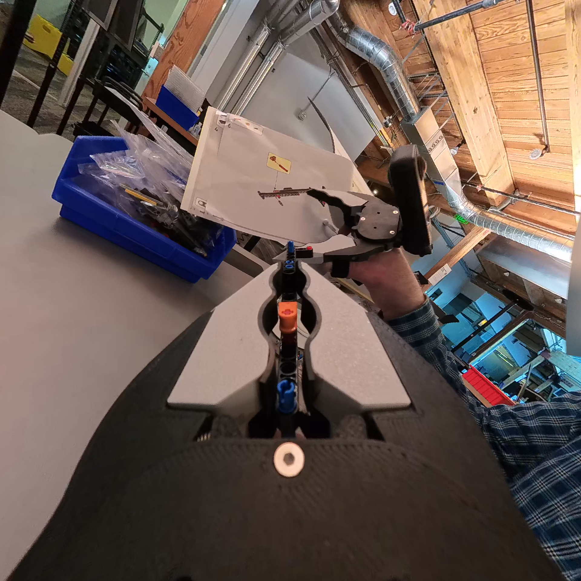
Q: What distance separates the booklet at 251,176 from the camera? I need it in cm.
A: That's 37.7 cm.
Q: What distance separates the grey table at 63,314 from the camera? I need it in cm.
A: That's 21.8 cm.
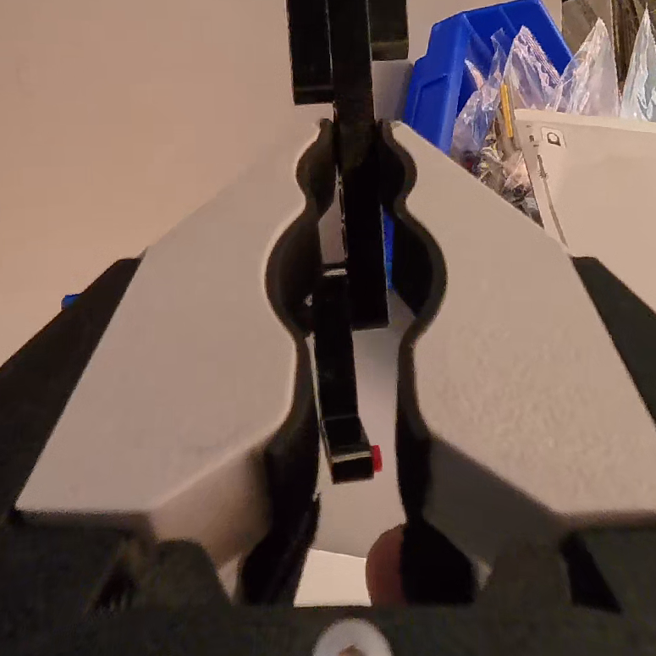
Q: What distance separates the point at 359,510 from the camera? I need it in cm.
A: That's 39.6 cm.
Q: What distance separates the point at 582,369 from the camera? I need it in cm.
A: That's 7.9 cm.
